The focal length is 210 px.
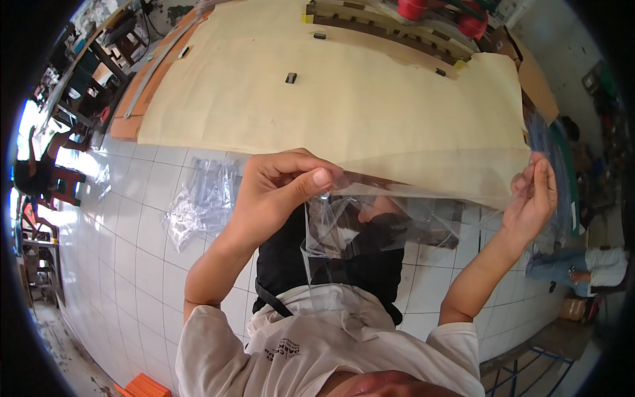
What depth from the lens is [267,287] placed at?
1.563 feet

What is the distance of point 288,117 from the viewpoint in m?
0.275

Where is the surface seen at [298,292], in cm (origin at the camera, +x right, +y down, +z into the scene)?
(-6.6, 20.6, 44.4)

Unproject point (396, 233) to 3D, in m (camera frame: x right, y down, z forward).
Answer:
(0.153, 0.064, 0.430)

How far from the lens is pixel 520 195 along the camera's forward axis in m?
0.168

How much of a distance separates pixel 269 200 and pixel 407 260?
1145 mm

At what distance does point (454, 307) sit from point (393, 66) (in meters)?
0.484

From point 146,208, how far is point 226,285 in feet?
4.626

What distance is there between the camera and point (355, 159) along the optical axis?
275mm

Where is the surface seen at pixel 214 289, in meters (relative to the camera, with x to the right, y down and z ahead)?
(-0.176, 0.134, 0.267)

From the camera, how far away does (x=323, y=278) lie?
46.6 centimetres

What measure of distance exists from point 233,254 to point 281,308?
268mm

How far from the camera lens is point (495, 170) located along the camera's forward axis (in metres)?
0.300

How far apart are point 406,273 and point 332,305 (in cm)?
88.6

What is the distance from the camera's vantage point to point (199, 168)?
107.2 centimetres

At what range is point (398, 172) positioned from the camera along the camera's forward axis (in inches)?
10.96

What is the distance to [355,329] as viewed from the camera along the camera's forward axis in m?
0.357
